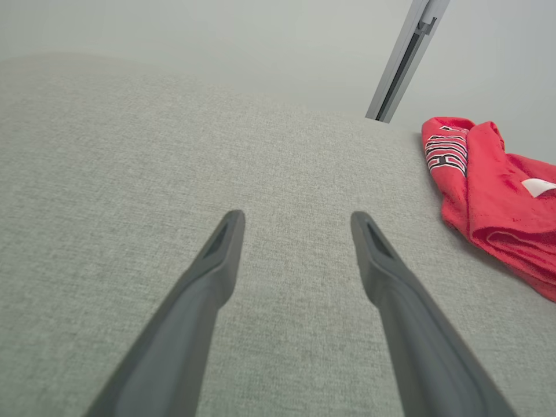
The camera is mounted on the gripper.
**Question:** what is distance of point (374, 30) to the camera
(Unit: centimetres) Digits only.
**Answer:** 58.6

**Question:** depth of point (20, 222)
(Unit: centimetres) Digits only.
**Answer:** 16.9

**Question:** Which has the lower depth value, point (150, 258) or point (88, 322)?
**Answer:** point (88, 322)

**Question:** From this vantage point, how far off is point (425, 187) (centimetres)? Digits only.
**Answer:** 26.6

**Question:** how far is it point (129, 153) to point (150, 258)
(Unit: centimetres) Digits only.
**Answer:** 10.3

